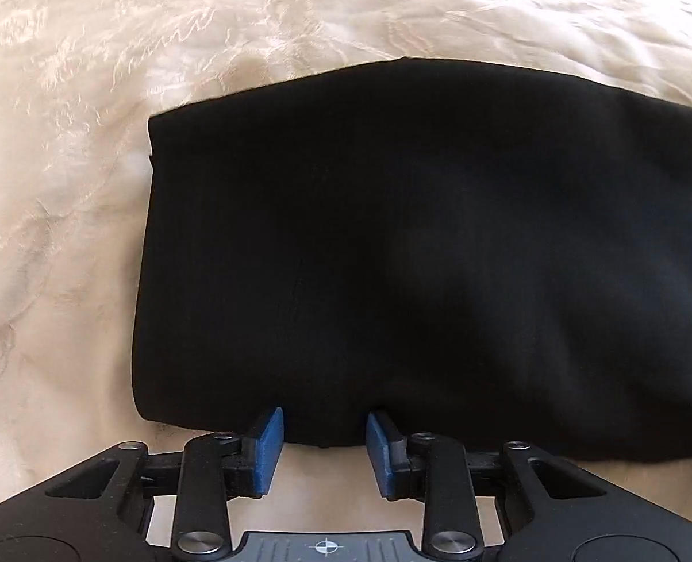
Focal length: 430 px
0.1 m: is the cream embroidered bedspread at [13, 193] farther than that from the camera?

yes

which of the pants at [444, 256] and point [462, 527] does the camera see from farther away

Farther: the pants at [444, 256]

Give the depth of point [352, 377] relative to the camera.

It's about 0.133 m away.

I'd like to know which is nearer the camera: point [312, 215] or point [501, 474].

point [501, 474]

Checking: how far is point [322, 260] from my camera right now?

The depth is 0.141 m.

